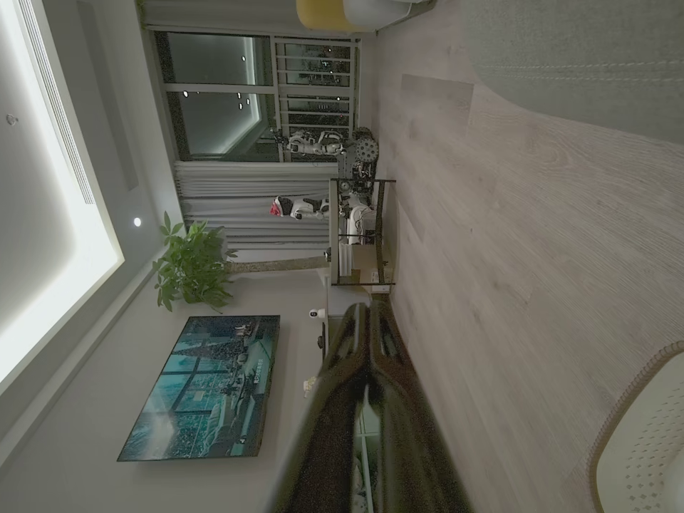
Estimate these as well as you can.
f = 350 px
How far off is point column 253, row 413 from whoever took this picture (meters)? A rough figure will do. Digits only. 2.2
How far do you reckon point column 475, row 352 is from point column 253, row 413 (meters)? A rough figure will do. Digits only. 1.6
Depth estimate for point column 73, row 268, please. Measure in meters. A rough figure will do. Digits only. 3.3
